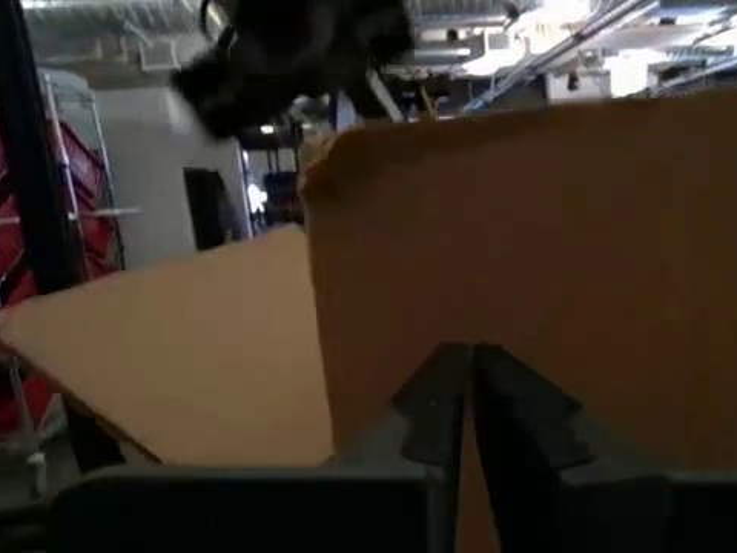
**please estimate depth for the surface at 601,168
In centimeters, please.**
About 11.9 cm.

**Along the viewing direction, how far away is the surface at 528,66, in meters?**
About 4.125 m.

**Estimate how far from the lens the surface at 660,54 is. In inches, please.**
About 160.7 in.

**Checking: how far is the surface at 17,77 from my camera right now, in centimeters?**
About 46.9 cm.

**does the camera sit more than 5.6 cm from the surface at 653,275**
Yes.

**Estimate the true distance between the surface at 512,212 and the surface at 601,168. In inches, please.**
About 1.0 in.

